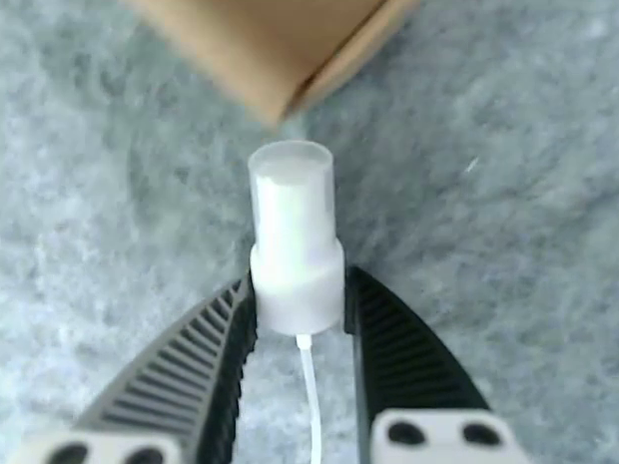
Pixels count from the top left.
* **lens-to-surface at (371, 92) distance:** 105 mm.
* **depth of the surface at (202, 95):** 108 mm.
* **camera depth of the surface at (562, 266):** 115 mm.
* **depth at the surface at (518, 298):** 118 mm.
